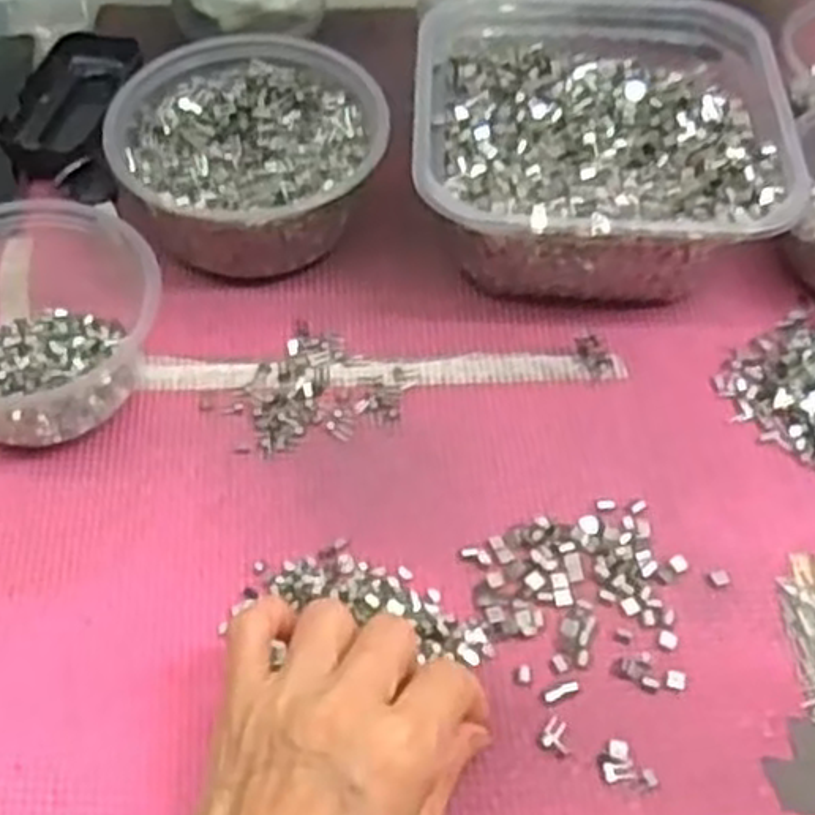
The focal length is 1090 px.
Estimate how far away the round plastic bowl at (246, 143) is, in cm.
55.7
